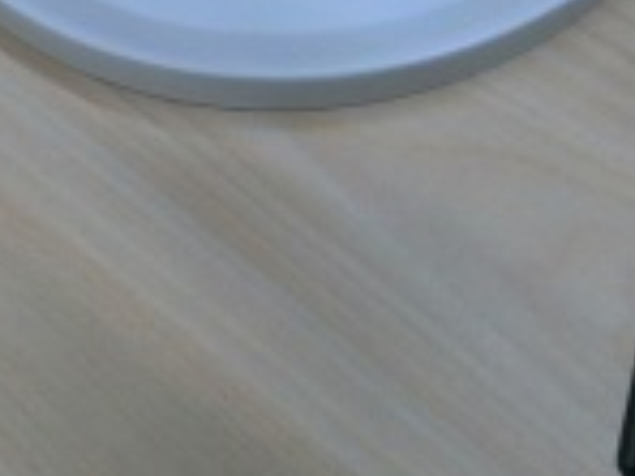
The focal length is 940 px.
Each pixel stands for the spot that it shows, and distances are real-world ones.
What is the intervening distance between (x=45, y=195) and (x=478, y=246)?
0.09m

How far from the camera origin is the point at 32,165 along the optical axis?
0.20 m

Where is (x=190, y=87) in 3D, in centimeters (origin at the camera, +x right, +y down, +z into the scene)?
(-2.8, -3.3, 20.6)

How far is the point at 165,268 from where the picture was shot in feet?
0.64

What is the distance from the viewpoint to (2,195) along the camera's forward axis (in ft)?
0.65

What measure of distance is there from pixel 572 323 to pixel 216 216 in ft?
0.24

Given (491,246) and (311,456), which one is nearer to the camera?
(311,456)

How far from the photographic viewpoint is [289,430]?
18.6cm

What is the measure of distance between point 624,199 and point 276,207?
7.1cm

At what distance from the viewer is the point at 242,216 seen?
20.2 centimetres

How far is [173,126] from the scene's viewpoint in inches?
8.18

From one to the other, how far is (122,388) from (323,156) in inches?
2.62

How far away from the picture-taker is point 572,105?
0.22 m

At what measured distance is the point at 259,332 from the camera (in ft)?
0.63

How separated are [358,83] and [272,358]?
62 mm

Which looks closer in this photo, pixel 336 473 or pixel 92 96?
pixel 336 473

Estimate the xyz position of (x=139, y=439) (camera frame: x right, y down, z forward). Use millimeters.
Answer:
(-35, 40, 182)

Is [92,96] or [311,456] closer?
[311,456]

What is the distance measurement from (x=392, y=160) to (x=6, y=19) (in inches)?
3.68

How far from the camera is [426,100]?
216mm

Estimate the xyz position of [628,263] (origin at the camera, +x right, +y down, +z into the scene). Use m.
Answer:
(0.060, 0.005, 0.206)
